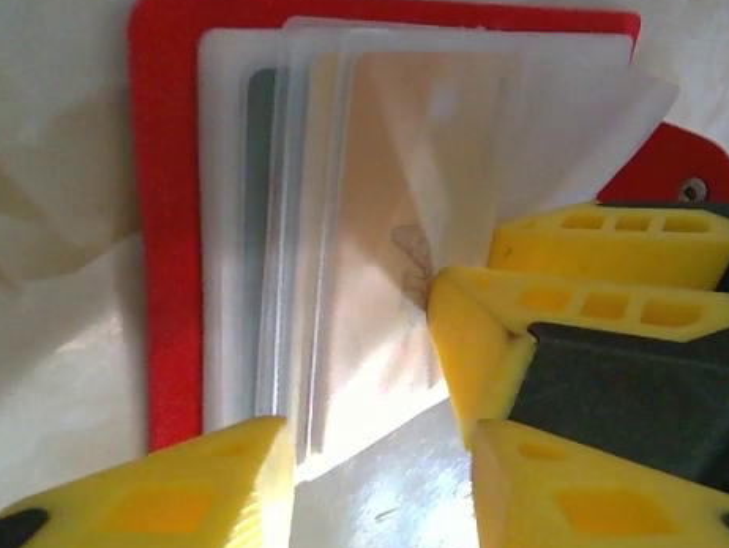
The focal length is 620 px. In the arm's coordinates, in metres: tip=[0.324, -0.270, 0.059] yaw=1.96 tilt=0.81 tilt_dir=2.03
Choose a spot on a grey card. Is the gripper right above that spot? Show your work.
Grey card: pixel (262, 201)
Going straight down, the gripper lands at: (248, 353)
Gap right in the image ≈ 0.005 m
Gap up in the image ≈ 0.029 m
Image right, in the arm's axes = (cos(yaw), sin(yaw)) = (cos(1.96), sin(1.96)) = (-0.379, 0.925)
Image up, in the arm's axes = (-sin(yaw), cos(yaw)) = (-0.925, -0.379)
Move = gap right * image right + gap up * image up = 0.005 * (-0.379, 0.925) + 0.029 * (-0.925, -0.379) = (-0.029, -0.006) m
Goal = tip + move = (0.324, -0.270) + (-0.029, -0.006) = (0.295, -0.276) m
Length of the move = sqrt((-0.029)^2 + (-0.006)^2) = 0.030 m
Lined up (within 0.02 m)? 0.030 >= 0.02, so no
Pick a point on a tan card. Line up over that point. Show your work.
Tan card: pixel (404, 185)
Going straight down, the gripper lands at: (248, 353)
Gap right in the image ≈ 0.038 m
Gap up in the image ≈ 0.024 m
Image right, in the arm's axes = (cos(yaw), sin(yaw)) = (cos(1.96), sin(1.96)) = (-0.379, 0.925)
Image up, in the arm's axes = (-sin(yaw), cos(yaw)) = (-0.925, -0.379)
Move = gap right * image right + gap up * image up = 0.038 * (-0.379, 0.925) + 0.024 * (-0.925, -0.379) = (-0.037, 0.026) m
Goal = tip + move = (0.324, -0.270) + (-0.037, 0.026) = (0.287, -0.244) m
Length of the move = sqrt((-0.037)^2 + 0.026^2) = 0.045 m
Lined up to begin with (within 0.02 m)? 0.045 >= 0.02, so no
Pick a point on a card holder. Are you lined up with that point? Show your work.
Card holder: pixel (168, 232)
Going straight down, the gripper lands at: (248, 353)
Gap right in the image ≈ -0.011 m
Gap up in the image ≈ 0.027 m
Image right, in the arm's axes = (cos(yaw), sin(yaw)) = (cos(1.96), sin(1.96)) = (-0.379, 0.925)
Image up, in the arm's axes = (-sin(yaw), cos(yaw)) = (-0.925, -0.379)
Move = gap right * image right + gap up * image up = -0.011 * (-0.379, 0.925) + 0.027 * (-0.925, -0.379) = (-0.021, -0.020) m
Goal = tip + move = (0.324, -0.270) + (-0.021, -0.020) = (0.303, -0.290) m
Length of the move = sqrt((-0.021)^2 + (-0.020)^2) = 0.029 m
Lined up (within 0.02 m)? 0.029 >= 0.02, so no
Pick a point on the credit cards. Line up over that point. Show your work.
Credit cards: pixel (357, 201)
Going straight down, the gripper lands at: (248, 353)
Gap right in the image ≈ 0.025 m
Gap up in the image ≈ 0.024 m
Image right, in the arm's axes = (cos(yaw), sin(yaw)) = (cos(1.96), sin(1.96)) = (-0.379, 0.925)
Image up, in the arm's axes = (-sin(yaw), cos(yaw)) = (-0.925, -0.379)
Move = gap right * image right + gap up * image up = 0.025 * (-0.379, 0.925) + 0.024 * (-0.925, -0.379) = (-0.032, 0.014) m
Goal = tip + move = (0.324, -0.270) + (-0.032, 0.014) = (0.292, -0.256) m
Length of the move = sqrt((-0.032)^2 + 0.014^2) = 0.035 m
Lined up to begin with (within 0.02 m)? 0.035 >= 0.02, so no
